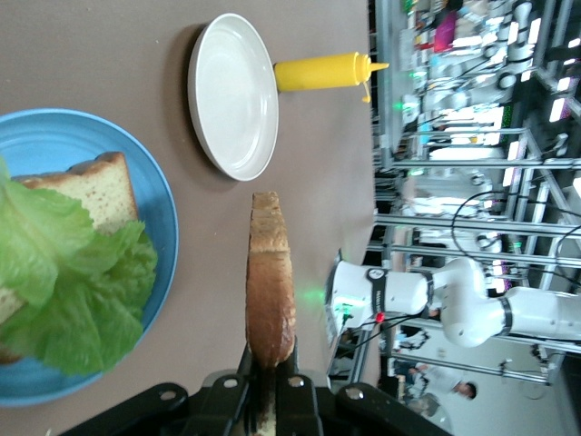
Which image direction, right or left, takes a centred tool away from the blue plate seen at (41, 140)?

Right

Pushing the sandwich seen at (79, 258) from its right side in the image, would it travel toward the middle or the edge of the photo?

The edge

